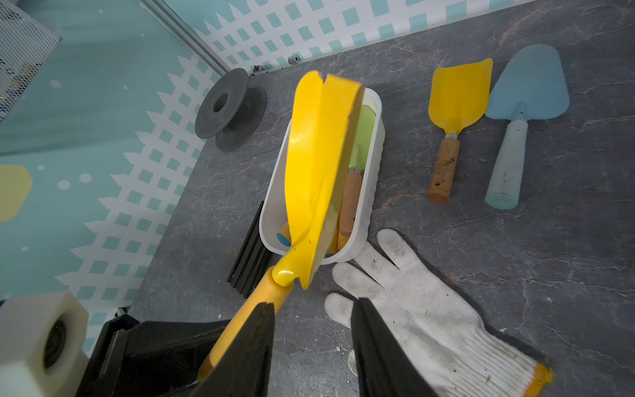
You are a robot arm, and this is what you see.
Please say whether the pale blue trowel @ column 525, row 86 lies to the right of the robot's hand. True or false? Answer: true
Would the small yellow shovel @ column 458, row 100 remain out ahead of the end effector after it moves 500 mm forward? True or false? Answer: false
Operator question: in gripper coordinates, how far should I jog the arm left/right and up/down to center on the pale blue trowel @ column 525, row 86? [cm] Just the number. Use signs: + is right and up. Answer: 25.1, 7.5
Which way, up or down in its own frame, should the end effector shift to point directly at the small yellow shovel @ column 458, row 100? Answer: up
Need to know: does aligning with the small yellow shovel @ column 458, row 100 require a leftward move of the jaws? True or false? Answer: false
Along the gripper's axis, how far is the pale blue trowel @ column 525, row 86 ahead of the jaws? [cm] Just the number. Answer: 22.8
